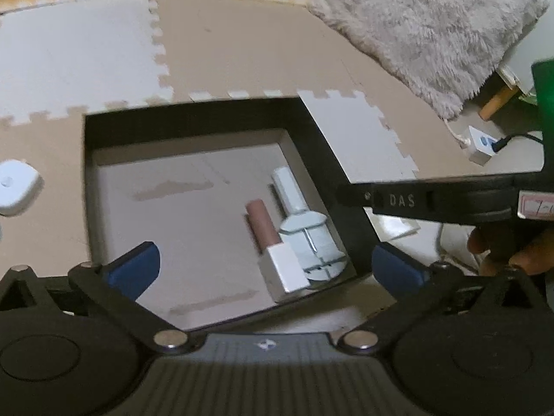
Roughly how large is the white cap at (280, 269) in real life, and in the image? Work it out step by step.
Actual span ≈ 4.0 cm
Edges: (269, 246), (292, 293)
Span in the image = √((292 - 269)² + (293 - 246)²) = 52 px
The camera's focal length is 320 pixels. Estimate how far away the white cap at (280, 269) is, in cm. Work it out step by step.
Depth = focal length × actual span / span in the image = 320 × 4.0 / 52 = 24.6 cm
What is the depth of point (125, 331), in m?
0.063
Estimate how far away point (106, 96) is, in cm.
33.1
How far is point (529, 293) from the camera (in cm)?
6.5
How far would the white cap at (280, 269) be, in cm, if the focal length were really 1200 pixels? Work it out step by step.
Depth = focal length × actual span / span in the image = 1200 × 4.0 / 52 = 92.3 cm
